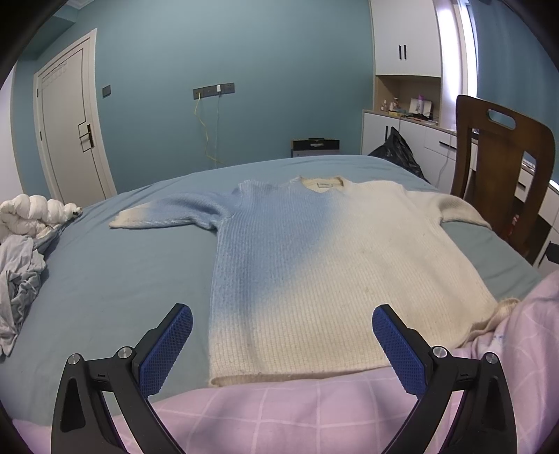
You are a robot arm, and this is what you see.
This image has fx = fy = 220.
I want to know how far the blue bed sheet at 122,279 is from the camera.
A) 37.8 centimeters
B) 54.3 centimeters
A) 37.8 centimeters
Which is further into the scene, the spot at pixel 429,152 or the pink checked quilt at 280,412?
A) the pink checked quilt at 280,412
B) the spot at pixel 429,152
B) the spot at pixel 429,152
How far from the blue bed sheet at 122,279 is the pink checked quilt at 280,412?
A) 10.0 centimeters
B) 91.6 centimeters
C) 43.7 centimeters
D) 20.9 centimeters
C) 43.7 centimeters
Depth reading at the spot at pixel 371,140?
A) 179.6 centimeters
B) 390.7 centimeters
A) 179.6 centimeters
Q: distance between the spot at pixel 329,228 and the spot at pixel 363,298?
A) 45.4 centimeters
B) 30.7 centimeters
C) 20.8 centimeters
C) 20.8 centimeters
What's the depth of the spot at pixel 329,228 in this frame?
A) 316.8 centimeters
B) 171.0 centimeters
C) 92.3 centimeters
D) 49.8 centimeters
D) 49.8 centimeters
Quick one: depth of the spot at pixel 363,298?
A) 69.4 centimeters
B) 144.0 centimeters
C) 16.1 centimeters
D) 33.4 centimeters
D) 33.4 centimeters
